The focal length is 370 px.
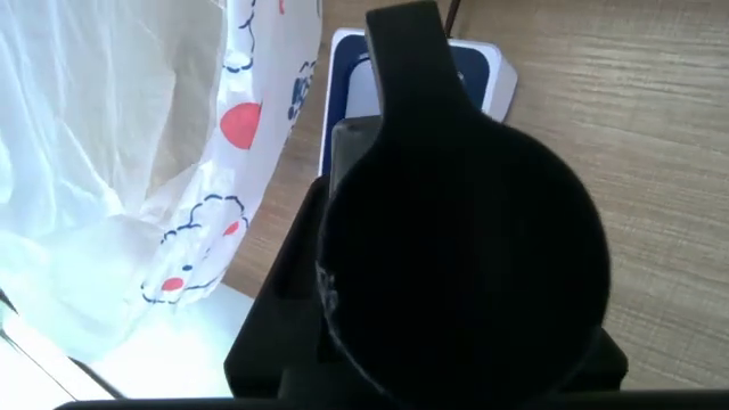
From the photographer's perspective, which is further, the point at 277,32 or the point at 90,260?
the point at 90,260

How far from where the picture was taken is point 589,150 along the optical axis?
0.656 ft

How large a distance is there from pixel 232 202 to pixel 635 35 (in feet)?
0.77

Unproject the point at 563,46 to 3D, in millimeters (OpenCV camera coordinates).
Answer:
(109, -86, 203)

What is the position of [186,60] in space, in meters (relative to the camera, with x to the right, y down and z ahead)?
(-0.158, -0.126, 0.327)

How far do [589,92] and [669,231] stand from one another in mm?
82

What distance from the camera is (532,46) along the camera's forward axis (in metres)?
0.21

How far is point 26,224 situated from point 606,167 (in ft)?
1.21

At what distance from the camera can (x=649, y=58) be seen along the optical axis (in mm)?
186

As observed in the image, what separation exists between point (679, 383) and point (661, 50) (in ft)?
0.56

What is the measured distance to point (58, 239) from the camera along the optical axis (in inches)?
10.50

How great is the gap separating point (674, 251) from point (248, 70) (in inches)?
9.15

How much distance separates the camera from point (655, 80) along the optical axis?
0.19 meters

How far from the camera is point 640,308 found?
19.2 cm

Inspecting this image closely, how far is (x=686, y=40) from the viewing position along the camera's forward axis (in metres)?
0.18

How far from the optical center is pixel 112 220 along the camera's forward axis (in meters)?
0.30

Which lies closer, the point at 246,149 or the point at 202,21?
the point at 246,149

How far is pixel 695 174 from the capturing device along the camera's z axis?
0.18m

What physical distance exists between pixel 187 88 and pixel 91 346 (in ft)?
0.73

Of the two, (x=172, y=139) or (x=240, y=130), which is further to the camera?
(x=172, y=139)

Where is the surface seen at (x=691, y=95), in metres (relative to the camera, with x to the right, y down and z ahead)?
(0.159, -0.052, 0.179)
